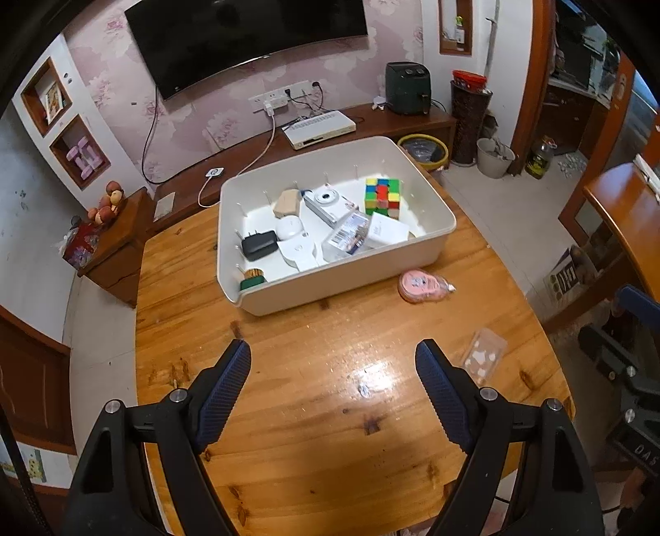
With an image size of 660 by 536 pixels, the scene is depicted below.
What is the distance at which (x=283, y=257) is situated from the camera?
1.266 ft

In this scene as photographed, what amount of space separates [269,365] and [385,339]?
0.155 meters

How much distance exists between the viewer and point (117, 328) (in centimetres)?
115.3

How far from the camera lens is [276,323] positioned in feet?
1.124

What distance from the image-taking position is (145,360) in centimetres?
33.7

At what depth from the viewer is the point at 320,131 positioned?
3.421 feet

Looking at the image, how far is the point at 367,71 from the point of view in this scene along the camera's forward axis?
107.8 cm

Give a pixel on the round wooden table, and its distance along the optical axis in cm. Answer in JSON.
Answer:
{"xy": [313, 432], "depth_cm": 26.3}

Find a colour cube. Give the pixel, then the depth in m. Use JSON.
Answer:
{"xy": [382, 196], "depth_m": 0.361}

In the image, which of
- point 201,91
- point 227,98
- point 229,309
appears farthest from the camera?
point 227,98

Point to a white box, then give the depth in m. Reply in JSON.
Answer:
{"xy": [385, 232], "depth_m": 0.326}

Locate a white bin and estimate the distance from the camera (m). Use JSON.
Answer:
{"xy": [342, 288], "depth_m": 0.336}

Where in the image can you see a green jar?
[253,279]

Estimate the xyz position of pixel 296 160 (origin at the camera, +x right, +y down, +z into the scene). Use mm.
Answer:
(-59, -198, 401)

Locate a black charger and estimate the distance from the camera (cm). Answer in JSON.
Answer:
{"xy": [259, 245], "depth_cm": 38.7}

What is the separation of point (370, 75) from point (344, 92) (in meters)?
0.189

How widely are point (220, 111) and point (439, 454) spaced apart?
4.899 ft

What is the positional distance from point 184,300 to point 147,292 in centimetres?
11.3

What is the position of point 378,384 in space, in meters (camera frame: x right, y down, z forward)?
(0.058, 0.131, 0.283)

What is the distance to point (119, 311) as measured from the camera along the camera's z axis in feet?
3.974

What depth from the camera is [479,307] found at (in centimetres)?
30.8

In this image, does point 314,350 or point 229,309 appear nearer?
point 314,350

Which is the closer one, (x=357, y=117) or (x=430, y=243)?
(x=430, y=243)
